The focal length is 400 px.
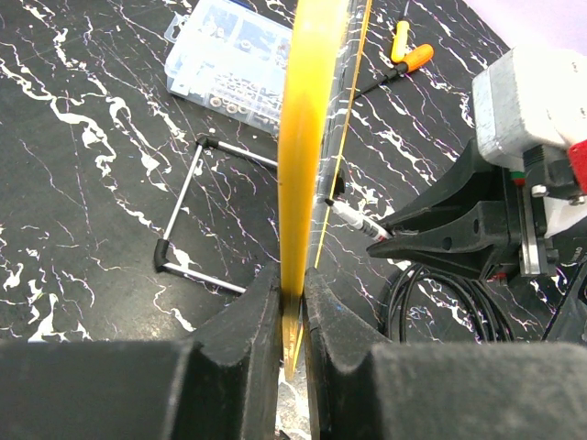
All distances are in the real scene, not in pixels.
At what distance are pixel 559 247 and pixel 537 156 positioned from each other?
9.1 centimetres

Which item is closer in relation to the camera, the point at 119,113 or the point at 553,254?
the point at 553,254

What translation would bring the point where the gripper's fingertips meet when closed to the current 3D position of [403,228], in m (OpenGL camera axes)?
(0.078, 0.013, -0.128)

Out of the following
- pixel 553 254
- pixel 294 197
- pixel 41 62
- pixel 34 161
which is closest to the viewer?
pixel 294 197

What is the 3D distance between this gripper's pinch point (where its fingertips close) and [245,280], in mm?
248

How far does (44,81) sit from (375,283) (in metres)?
0.40

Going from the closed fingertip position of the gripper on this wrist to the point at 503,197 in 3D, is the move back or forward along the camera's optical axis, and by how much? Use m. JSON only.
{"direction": "forward", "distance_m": 0.052}

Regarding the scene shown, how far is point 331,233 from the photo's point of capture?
442 millimetres

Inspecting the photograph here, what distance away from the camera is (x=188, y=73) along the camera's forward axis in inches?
16.90

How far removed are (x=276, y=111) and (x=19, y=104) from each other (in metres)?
0.26

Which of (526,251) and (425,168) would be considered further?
(425,168)

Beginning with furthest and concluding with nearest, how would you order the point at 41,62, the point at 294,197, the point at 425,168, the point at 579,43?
the point at 579,43 > the point at 425,168 > the point at 41,62 > the point at 294,197

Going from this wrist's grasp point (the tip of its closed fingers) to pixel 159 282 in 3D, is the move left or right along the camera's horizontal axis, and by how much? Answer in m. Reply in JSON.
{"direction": "left", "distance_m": 0.121}

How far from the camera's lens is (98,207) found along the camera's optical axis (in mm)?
370

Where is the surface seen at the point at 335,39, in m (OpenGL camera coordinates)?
(0.005, 0.023, -0.052)

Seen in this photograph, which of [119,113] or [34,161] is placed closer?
[34,161]

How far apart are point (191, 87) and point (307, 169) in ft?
1.33

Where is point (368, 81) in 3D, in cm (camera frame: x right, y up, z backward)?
(10.7, 19.7, -56.4)

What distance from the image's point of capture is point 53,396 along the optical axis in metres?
0.03

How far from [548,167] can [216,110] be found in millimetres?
375

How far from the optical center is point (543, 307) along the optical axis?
0.51 m

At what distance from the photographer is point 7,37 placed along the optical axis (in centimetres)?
40.6

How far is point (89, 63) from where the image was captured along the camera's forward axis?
42.6 centimetres

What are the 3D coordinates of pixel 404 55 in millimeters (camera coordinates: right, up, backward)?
(166, 246, -591)

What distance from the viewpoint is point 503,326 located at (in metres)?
0.46

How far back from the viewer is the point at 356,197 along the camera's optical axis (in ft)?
1.56

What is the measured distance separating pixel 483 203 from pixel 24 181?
375 mm
